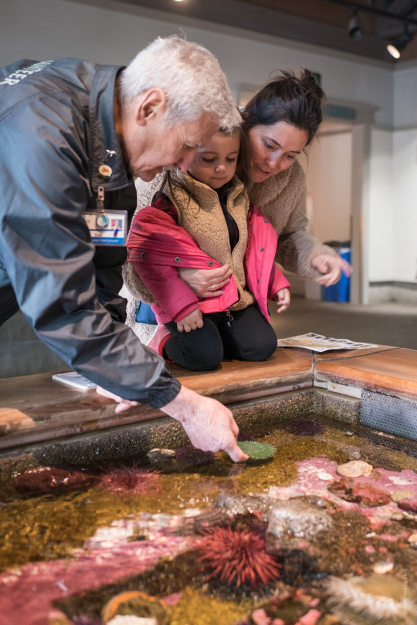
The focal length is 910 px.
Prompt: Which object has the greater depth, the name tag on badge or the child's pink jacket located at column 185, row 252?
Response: The child's pink jacket

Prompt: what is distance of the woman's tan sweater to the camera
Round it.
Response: 2.4 metres

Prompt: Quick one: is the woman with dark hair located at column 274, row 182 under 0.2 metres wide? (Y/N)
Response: N

